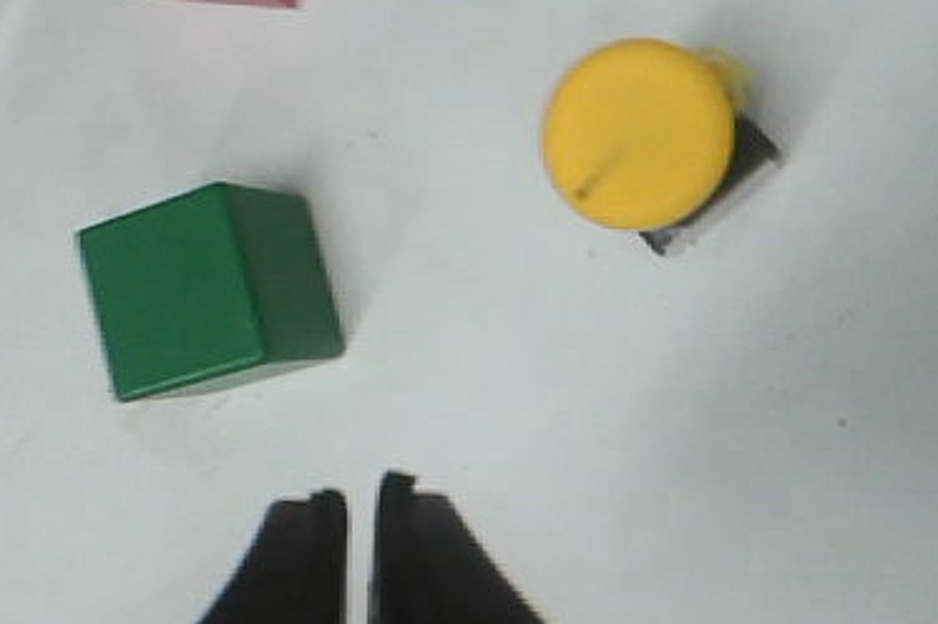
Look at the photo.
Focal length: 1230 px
Set the gripper width for the green cube: how wide is it? -> Around 6.3 cm.
How much distance separates the camera from the green cube? -> Around 31.5 cm.
